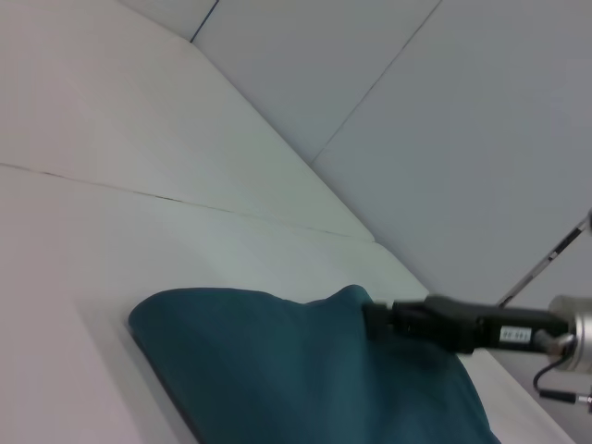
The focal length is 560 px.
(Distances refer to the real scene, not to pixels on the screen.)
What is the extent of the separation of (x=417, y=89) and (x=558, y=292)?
37.2 cm

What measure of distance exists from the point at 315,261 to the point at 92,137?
0.264 metres

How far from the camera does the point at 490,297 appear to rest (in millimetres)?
814

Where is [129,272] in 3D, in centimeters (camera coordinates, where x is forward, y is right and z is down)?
(36.5, -10.4, 3.0)

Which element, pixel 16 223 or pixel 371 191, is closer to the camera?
pixel 16 223

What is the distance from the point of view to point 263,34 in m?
1.074

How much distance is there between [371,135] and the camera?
36.99 inches

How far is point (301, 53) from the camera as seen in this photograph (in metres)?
1.028

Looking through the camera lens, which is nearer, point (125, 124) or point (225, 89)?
point (125, 124)

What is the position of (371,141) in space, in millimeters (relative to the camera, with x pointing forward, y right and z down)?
(938, 136, -140)

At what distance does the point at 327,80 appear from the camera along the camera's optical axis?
99.4 cm

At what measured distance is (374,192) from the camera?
926 mm

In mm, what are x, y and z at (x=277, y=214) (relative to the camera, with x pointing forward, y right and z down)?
(662, -15, -14)

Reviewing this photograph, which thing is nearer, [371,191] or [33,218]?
[33,218]

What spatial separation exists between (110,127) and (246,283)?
0.685 ft

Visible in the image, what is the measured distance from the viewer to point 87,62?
2.108 ft

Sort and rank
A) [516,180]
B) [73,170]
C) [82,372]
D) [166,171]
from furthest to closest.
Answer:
[516,180], [166,171], [73,170], [82,372]

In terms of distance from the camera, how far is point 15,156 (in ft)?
1.272

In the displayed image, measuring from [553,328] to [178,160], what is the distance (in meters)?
0.382

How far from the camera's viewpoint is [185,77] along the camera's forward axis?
89.7 centimetres

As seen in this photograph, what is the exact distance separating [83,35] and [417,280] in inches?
22.53

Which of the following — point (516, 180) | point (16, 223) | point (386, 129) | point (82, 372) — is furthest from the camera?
point (386, 129)

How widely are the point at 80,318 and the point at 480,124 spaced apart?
0.701m
